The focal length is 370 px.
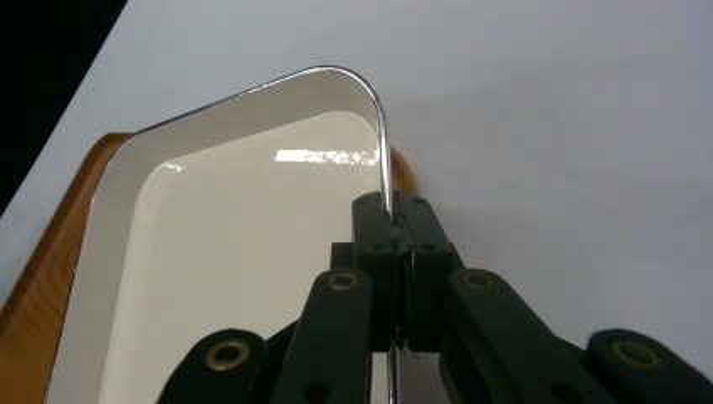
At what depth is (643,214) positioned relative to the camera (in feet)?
0.41

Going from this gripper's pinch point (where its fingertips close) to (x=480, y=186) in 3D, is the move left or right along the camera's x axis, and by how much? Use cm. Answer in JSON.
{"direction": "right", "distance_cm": 4.6}

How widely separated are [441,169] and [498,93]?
0.148ft

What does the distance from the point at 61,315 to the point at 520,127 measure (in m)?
0.37

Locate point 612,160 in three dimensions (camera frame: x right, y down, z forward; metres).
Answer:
(0.097, -0.015, 0.137)

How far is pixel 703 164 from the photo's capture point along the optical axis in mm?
123

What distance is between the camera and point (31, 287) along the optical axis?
1.133ft

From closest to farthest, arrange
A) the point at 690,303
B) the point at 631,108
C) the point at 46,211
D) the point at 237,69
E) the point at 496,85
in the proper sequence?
the point at 690,303 → the point at 631,108 → the point at 496,85 → the point at 237,69 → the point at 46,211

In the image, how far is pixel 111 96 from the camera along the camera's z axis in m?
0.44

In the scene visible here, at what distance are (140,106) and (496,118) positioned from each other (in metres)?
0.37

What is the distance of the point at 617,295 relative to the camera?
0.399 feet

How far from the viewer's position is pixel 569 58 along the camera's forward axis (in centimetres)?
16.2

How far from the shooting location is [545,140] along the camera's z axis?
153 mm

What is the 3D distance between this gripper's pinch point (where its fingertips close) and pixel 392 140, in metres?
0.09

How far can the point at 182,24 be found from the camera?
16.08 inches

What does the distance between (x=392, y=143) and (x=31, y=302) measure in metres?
0.37

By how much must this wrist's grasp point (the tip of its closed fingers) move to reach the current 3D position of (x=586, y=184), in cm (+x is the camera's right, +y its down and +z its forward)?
(7.9, -1.3, 2.6)

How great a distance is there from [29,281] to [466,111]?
42.0 centimetres

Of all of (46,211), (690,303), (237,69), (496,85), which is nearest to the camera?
(690,303)

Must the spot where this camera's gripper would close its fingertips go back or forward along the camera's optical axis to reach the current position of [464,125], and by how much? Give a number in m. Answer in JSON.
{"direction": "forward", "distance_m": 0.064}

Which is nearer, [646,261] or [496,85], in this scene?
[646,261]

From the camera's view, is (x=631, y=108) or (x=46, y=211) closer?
(x=631, y=108)

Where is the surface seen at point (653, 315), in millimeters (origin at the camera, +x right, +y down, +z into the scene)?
(95, 36, 115)

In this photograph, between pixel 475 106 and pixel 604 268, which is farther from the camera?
pixel 475 106

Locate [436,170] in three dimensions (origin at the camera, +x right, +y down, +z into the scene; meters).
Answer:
(0.038, -0.015, 0.175)

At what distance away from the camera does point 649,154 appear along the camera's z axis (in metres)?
0.13

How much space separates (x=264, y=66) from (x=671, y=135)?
10.10 inches
